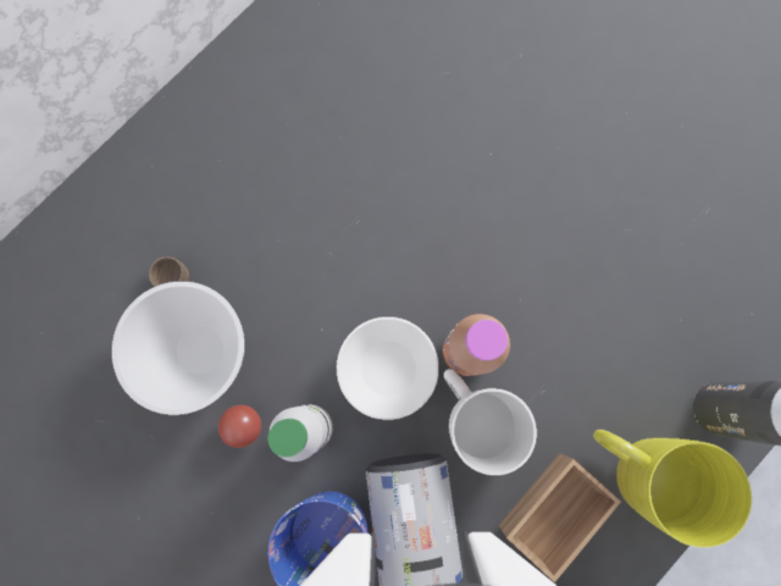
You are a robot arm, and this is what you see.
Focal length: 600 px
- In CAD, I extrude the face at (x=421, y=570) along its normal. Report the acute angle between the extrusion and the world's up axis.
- 3°.
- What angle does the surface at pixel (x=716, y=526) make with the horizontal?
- 88°.
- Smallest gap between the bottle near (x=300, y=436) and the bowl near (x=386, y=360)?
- 0.027 meters.
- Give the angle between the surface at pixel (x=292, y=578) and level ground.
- 86°.
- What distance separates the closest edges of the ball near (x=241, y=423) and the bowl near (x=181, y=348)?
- 0.020 meters.
